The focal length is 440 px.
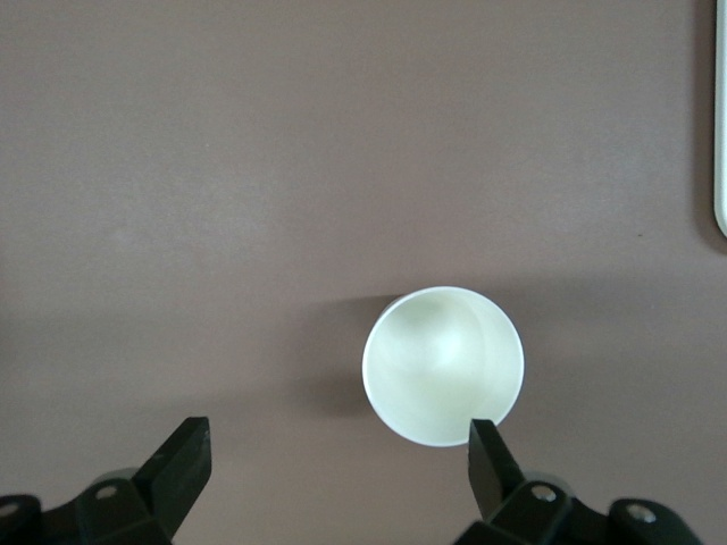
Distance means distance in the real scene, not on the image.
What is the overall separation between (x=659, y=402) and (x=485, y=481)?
0.779ft

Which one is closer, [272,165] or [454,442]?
[454,442]

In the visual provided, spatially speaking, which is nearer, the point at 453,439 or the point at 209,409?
the point at 453,439

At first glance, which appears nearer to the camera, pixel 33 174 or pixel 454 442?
pixel 454 442

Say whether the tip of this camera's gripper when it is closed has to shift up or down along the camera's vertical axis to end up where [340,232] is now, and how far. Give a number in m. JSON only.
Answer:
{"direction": "up", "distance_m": 0.091}

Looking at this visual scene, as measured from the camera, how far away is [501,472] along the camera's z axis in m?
0.12

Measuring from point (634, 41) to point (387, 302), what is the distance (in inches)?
9.23

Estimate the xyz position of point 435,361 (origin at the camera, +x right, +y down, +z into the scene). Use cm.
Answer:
(4.5, 5.5, 28.8)

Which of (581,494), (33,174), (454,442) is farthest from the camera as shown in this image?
(581,494)

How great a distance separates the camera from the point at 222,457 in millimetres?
290

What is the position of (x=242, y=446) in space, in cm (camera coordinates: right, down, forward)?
(-8.2, 11.2, 29.0)

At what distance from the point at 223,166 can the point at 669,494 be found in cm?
37.3

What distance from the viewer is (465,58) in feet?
0.93

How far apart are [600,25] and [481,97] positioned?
9.1 centimetres

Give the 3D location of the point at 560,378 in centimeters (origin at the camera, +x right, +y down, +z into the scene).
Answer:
(13.0, 6.8, 29.4)

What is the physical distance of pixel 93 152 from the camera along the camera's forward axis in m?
0.28

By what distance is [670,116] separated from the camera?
288 mm

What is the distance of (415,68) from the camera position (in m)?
0.28

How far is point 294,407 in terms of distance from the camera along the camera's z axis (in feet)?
0.95

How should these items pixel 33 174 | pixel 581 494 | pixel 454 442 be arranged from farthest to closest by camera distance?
pixel 581 494 → pixel 33 174 → pixel 454 442

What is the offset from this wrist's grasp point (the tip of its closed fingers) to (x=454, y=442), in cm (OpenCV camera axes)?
(5.1, 1.5, 4.1)

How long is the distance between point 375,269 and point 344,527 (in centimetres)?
17.5

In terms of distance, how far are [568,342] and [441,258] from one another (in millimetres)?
103

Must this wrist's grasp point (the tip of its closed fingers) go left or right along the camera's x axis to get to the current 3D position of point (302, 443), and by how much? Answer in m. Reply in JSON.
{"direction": "left", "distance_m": 0.032}

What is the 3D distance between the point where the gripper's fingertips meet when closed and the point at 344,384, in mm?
126

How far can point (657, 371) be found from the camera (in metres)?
0.30

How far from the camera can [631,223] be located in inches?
11.43
